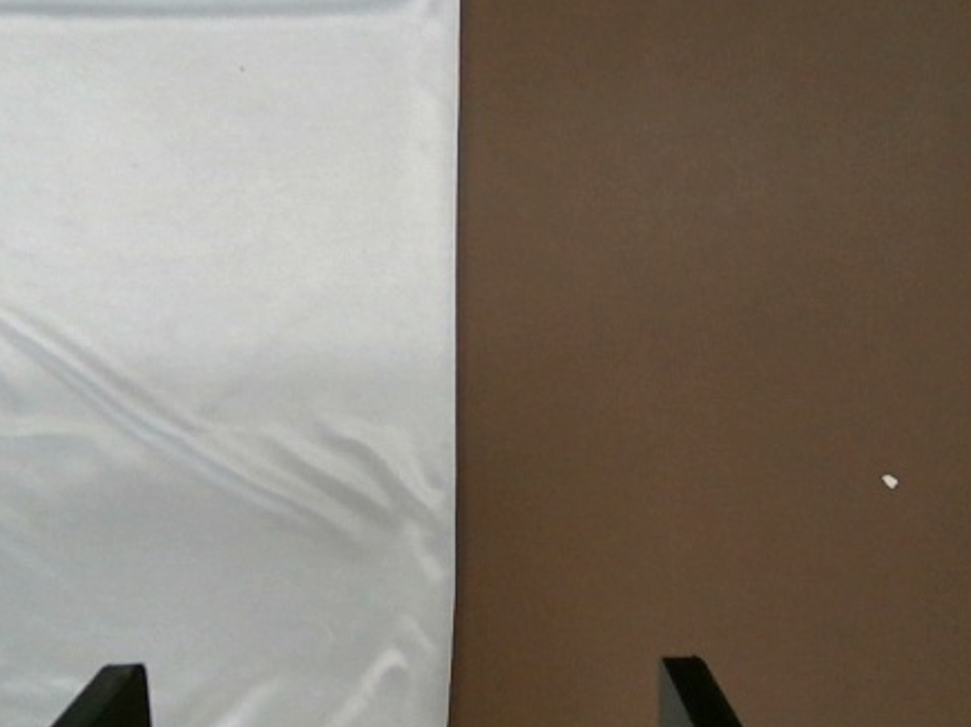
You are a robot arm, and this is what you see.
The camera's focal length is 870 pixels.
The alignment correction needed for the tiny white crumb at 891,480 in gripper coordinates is 10.6 inches right and 2.1 inches down.
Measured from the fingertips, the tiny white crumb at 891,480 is 17.3 inches away.
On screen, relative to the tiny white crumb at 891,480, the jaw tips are lower.
